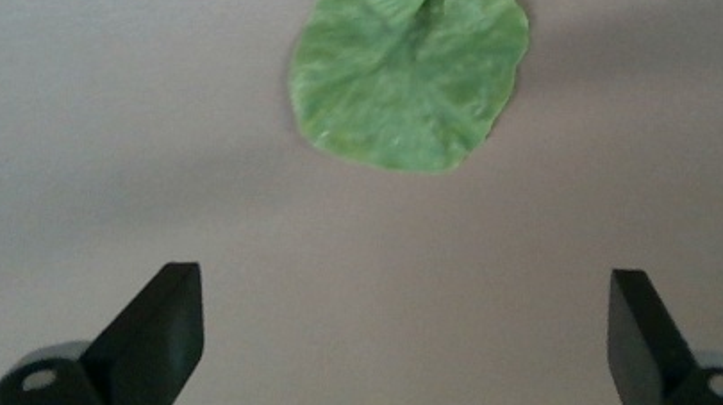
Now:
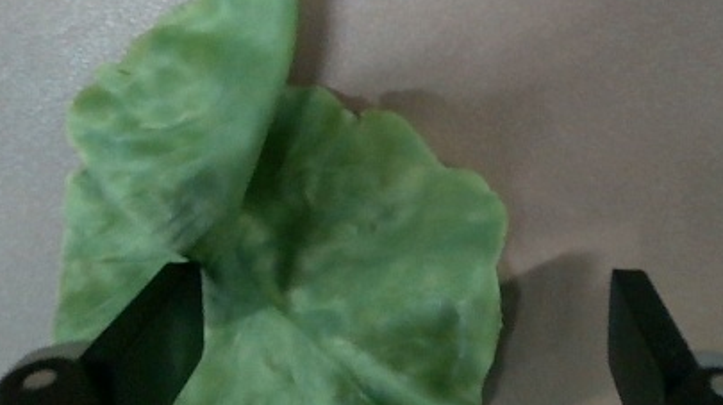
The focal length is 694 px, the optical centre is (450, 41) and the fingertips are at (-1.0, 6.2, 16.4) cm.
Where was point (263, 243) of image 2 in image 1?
[414, 26]
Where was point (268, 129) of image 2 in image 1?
out of view
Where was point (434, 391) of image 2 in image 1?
[469, 119]
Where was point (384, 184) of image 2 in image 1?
[483, 8]
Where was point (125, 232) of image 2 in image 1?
[351, 2]
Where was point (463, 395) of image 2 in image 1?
[482, 124]
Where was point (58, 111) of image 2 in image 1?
out of view
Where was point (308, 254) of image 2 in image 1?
[433, 35]
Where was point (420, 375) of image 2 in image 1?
[465, 109]
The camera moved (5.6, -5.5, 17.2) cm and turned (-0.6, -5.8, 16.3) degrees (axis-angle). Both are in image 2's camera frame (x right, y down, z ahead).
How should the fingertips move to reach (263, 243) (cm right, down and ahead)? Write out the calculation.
Match in image 1: (414, 26)
Lens distortion: small
Corrected for the turn = (414, 26) rotated by (0.6, 5.8, -16.3) degrees = (480, 20)
Parallax in y = 20 - 243 = -223 px
Pixels from centre = 20 - 41 = -21 px
Depth = (focal length * move down - pixels from centre * move ahead) / parallax = (694 * (-5.5) - (-21) * 17.2) / (-223) = (-3817 - (-361.2)) / (-223) = -3455.8 / (-223) = 15.5 cm
Right of the camera = (x - centre x) * depth / focal length = (263 - 450) * 15.5 / 694 = -4.2 cm
Down from the camera = (y - centre y) * depth / focal length = (243 - 41) * 15.5 / 694 = 4.5 cm
From the fingertips = (right, down, depth) - fingertips = (-4.2, 4.5, 15.5) - (-1.0, 6.2, 16.4) = (-3.2, -1.7, -0.9) cm
Between the fingers? no
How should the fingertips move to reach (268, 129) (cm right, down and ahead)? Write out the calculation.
Match in image 1: out of view, so can't triangulate
Depth by eye ~ 14.6 cm
Right of the camera = (x - centre x) * depth / focal length = (268 - 450) * 14.6 / 694 = -3.8 cm
Down from the camera = (y - centre y) * depth / focal length = (129 - 41) * 14.6 / 694 = 1.9 cm
From the fingertips = (right, down, depth) - fingertips = (-3.8, 1.9, 14.6) - (-1.0, 6.2, 16.4) = (-2.8, -4.3, -1.8) cm
Between the fingers? no
